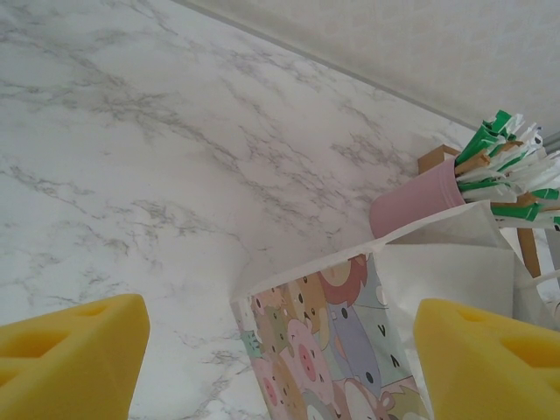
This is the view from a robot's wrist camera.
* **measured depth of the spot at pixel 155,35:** 47.9 cm
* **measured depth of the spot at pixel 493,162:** 35.0 cm
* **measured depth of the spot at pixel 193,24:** 51.5 cm
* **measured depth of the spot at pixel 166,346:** 35.6 cm
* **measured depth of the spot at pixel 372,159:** 58.1 cm
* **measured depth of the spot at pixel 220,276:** 40.5 cm
